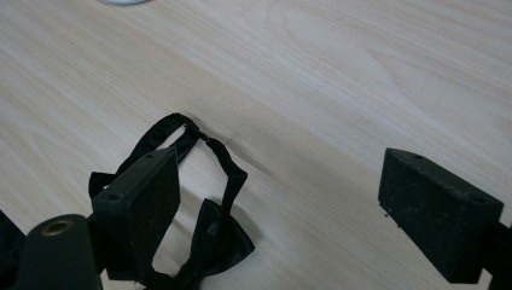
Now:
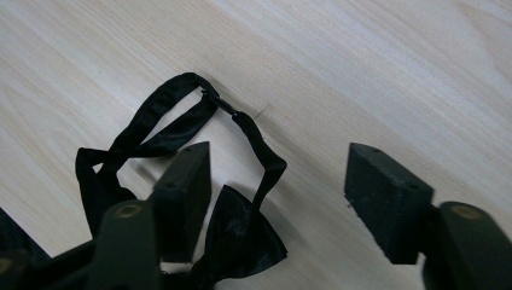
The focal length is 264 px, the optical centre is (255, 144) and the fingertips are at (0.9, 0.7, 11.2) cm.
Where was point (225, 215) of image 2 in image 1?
[206, 222]
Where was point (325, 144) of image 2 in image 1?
[282, 160]
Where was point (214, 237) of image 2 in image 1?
[197, 241]
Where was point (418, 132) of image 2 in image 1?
[356, 147]
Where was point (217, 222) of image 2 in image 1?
[201, 229]
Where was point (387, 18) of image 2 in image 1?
[320, 64]
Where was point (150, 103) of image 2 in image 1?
[147, 138]
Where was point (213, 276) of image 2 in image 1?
[196, 272]
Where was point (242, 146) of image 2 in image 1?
[216, 166]
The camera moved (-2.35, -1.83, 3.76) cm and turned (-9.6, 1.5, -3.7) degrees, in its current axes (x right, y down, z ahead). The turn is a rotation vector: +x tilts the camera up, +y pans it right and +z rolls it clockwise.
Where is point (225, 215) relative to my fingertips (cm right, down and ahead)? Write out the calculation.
Match in image 1: (206, 222)
Lens distortion: small
With the camera's turn undone = (206, 222) rotated by (9.6, -1.5, 3.7) degrees = (197, 173)
Shift in y = 173 - 215 = -42 px
Pixels from centre = 173 - 144 = 29 px
Depth = (focal length * move down - pixels from centre * move ahead) / shift = (264 * (-1.83) - 29 * 3.76) / (-42) = (-483.12 - 109.04) / (-42) = -592.16 / (-42) = 14.1 cm
Right of the camera = (x - centre x) * depth / focal length = (225 - 255) * 14.1 / 264 = -1.6 cm
Down from the camera = (y - centre y) * depth / focal length = (215 - 144) * 14.1 / 264 = 3.8 cm
Offset = (right, down, depth) - fingertips = (-1.6, 3.8, 14.1) - (0.9, 0.7, 11.2) = (-2.5, 3.1, 2.9) cm
Between the fingers? no
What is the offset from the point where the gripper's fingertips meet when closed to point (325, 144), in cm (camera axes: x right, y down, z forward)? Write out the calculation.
Match in image 1: (282, 160)
Lens distortion: small
With the camera's turn undone = (282, 160) rotated by (9.6, -1.5, 3.7) degrees = (275, 117)
Shift in x = 275 - 325 = -50 px
Pixels from centre = 275 - 255 = 20 px
Depth = (focal length * move right - pixels from centre * move ahead) / shift = (264 * (-2.35) - 20 * 3.76) / (-50) = (-620.4 - 75.2) / (-50) = -695.6 / (-50) = 13.9 cm
Right of the camera = (x - centre x) * depth / focal length = (325 - 255) * 13.9 / 264 = 3.7 cm
Down from the camera = (y - centre y) * depth / focal length = (144 - 144) * 13.9 / 264 = 0.0 cm
Offset = (right, down, depth) - fingertips = (3.7, 0.0, 13.9) - (0.9, 0.7, 11.2) = (2.8, -0.7, 2.7) cm
Between the fingers? no
